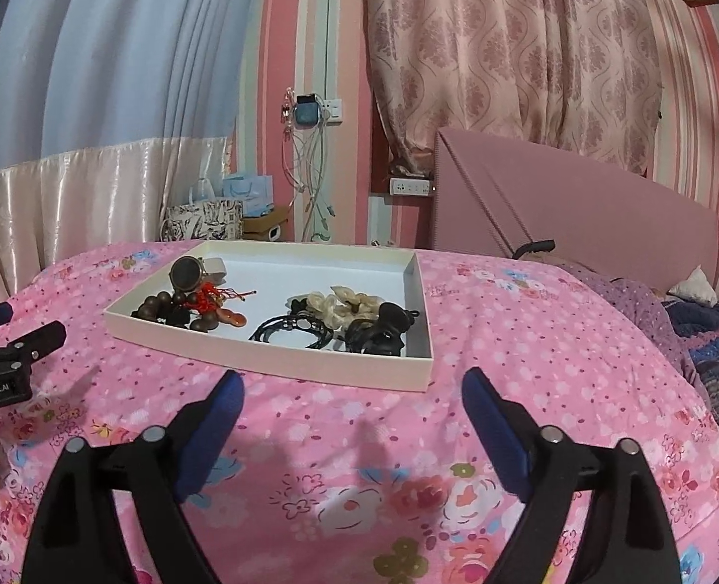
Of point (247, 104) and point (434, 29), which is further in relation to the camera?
point (247, 104)

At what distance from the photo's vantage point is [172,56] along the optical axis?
0.506m

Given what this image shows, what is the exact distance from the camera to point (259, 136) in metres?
1.060

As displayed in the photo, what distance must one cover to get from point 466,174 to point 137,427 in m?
1.087

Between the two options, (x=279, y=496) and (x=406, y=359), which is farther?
(x=406, y=359)

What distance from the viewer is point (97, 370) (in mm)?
211

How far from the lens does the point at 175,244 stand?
51.6 centimetres

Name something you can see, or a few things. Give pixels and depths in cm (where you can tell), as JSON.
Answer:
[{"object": "pink headboard", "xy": [576, 226], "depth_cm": 98.1}, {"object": "shallow white tray", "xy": [270, 355], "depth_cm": 23.3}, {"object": "round-faced watch", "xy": [188, 272], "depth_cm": 32.1}, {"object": "cream scrunchie", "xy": [345, 304], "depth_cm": 30.0}, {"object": "black cord bracelet", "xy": [290, 324]}]

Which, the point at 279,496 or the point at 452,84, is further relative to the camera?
the point at 452,84

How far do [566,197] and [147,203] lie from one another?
1.383m

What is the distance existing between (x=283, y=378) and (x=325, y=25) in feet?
4.063

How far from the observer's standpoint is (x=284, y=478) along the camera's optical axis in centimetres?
15.7

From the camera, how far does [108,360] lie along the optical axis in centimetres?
22.6

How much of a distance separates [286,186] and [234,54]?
2.006 ft

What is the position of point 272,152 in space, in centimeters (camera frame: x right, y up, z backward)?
(-33.5, 54.4, -108.7)

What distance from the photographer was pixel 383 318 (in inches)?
10.56

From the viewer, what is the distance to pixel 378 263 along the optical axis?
17.47 inches

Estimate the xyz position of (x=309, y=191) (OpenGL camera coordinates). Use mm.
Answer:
(-192, 386, -1142)
